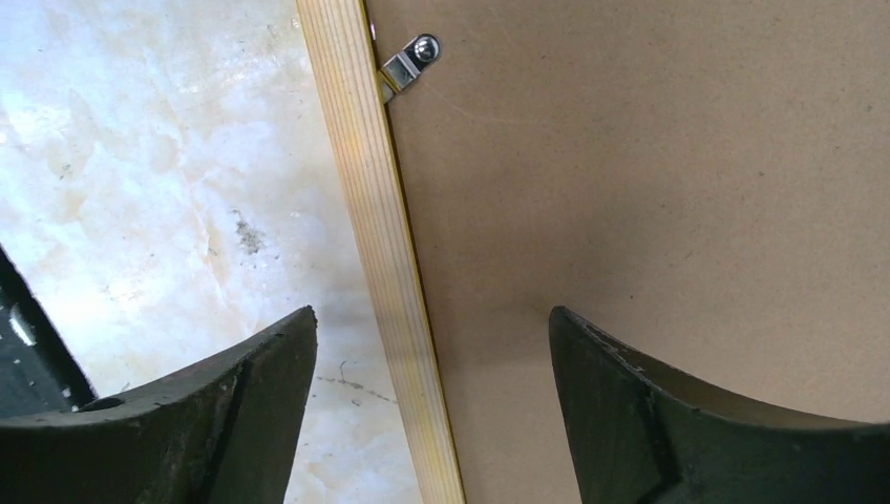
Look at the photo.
side shift to align with the small metal clip @ (x=406, y=65): Left by 0.6 centimetres
tool tip to the small metal clip @ (x=406, y=65) along axis: 3.7 centimetres
